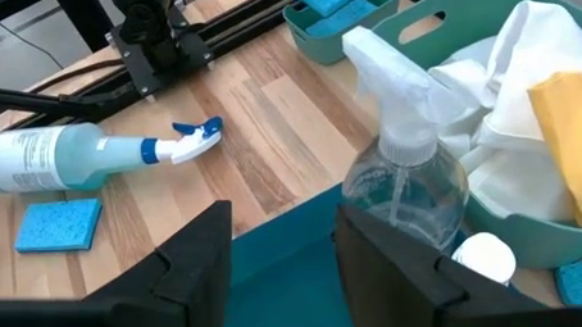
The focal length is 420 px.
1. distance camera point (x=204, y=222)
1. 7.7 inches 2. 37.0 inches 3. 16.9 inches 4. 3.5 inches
4
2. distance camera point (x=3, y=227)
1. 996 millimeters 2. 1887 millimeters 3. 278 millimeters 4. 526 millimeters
4
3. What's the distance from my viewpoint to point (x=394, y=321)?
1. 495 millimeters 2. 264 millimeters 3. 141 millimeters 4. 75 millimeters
4
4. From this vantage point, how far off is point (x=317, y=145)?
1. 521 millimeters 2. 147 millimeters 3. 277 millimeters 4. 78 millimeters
1
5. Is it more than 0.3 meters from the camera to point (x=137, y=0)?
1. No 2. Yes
2
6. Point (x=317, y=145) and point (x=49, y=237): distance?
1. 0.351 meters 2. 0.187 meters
1
